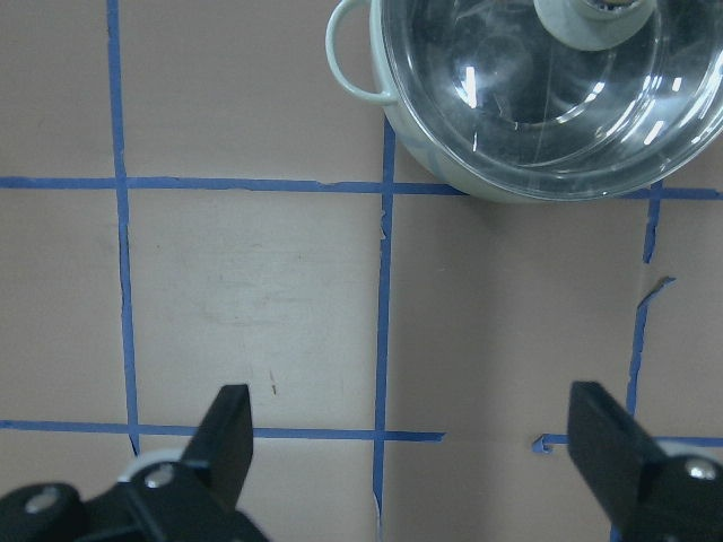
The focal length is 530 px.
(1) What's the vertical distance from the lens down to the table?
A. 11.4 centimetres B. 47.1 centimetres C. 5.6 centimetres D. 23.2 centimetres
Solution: B
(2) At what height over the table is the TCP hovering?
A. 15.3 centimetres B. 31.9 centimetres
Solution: B
